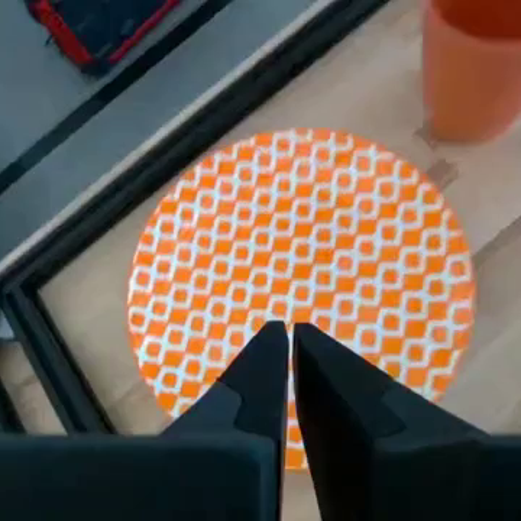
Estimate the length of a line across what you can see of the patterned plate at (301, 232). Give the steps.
True size ≈ 21.0 cm
Edges: (131, 279), (469, 257)
Apparent size = √((469 - 131)² + (279 - 257)²) = 339 px
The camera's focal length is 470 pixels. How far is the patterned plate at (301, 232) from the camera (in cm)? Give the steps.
Distance from the camera = focal length · true size / apparent size = 470 · 21.0 / 339 = 29.1 cm
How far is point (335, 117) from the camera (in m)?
0.335
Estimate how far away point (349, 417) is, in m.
0.067
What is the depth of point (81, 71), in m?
1.471
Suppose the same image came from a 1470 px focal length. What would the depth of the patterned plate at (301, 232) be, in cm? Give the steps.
Distance from the camera = focal length · true size / apparent size = 1470 · 21.0 / 339 = 91.1 cm
